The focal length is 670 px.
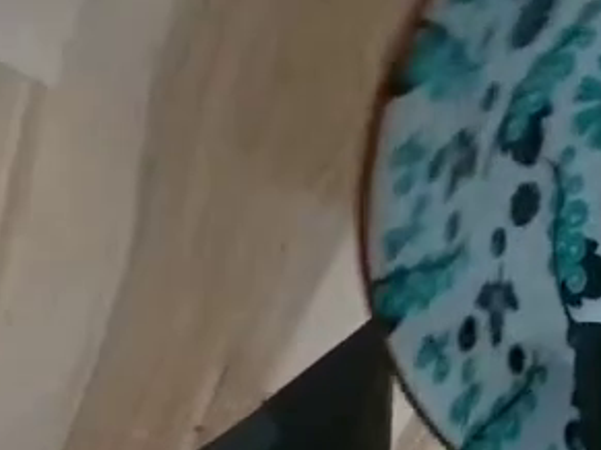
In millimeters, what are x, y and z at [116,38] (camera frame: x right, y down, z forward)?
(-30, -31, 121)

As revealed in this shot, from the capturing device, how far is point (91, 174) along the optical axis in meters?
0.133

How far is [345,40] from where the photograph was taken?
11.7cm

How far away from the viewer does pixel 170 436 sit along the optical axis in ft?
0.522

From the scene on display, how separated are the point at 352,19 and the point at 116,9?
0.127ft

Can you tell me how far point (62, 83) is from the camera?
12.6 centimetres

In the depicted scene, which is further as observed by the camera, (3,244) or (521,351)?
(3,244)

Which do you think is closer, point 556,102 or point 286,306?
point 556,102

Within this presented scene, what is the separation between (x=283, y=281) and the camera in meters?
0.139

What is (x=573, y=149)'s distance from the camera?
4.04 inches

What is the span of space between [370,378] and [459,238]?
2.5 cm

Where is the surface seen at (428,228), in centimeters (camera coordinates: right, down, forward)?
(1.7, 0.0, 8.9)

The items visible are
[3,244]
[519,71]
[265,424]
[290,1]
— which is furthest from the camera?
[3,244]

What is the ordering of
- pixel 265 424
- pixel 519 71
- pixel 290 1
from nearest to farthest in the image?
pixel 265 424
pixel 519 71
pixel 290 1

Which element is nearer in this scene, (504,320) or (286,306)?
(504,320)

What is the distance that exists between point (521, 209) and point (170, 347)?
0.083 m

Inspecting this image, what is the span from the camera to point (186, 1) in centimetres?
11.7

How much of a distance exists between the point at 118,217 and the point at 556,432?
89mm

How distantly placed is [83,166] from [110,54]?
22 mm

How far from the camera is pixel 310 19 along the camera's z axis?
0.116m

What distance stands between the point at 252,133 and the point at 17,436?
9.1 cm

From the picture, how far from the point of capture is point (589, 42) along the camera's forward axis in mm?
95

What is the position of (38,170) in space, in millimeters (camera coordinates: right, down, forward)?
(-47, -10, 134)
